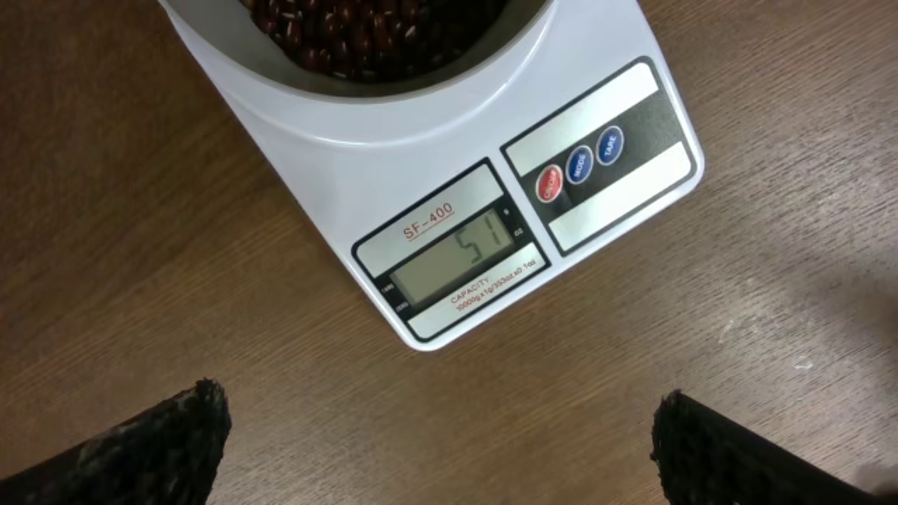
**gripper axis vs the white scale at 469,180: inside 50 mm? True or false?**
true

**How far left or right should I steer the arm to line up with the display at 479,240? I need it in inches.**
0.5 in to the right

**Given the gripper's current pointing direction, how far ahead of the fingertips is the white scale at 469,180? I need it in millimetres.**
about 109 mm

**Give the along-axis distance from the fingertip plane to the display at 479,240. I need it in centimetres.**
about 10.6 cm

